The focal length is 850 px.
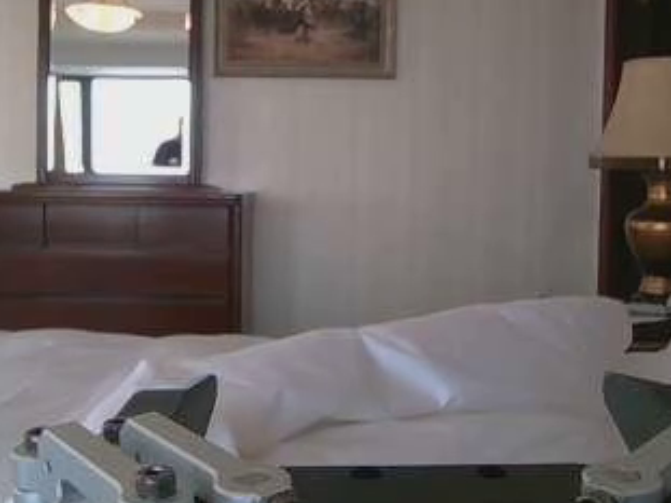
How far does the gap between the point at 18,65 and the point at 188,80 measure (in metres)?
0.744

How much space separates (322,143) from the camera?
3736 millimetres

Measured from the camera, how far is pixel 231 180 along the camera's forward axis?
374.7cm

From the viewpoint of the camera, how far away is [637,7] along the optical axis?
3495mm

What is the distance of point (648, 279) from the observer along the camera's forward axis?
2.513m

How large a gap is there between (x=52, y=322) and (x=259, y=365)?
289.6cm

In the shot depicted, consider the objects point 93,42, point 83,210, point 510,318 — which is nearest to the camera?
point 510,318

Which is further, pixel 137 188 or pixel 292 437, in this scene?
pixel 137 188

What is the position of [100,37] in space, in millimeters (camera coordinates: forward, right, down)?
(3644, -1011, -921)

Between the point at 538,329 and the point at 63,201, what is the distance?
2.614 m

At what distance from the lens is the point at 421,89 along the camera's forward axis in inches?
146.28

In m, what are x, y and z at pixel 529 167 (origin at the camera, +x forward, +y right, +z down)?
(3.750, 0.866, -0.376)

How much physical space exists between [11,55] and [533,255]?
245.2cm

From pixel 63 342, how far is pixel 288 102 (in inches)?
87.61

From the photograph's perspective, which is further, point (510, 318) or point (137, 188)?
point (137, 188)

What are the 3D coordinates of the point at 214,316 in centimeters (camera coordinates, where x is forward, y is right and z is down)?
(332.1, -46.2, 24.6)

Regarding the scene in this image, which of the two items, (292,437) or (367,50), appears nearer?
(292,437)

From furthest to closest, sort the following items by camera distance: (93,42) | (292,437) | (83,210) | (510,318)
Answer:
1. (93,42)
2. (83,210)
3. (510,318)
4. (292,437)

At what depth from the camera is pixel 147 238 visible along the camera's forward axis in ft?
10.800

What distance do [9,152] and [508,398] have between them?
3.342 metres

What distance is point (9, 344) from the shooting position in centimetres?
162.8

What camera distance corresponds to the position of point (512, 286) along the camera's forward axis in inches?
149.50

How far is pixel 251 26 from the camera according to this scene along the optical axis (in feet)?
12.050
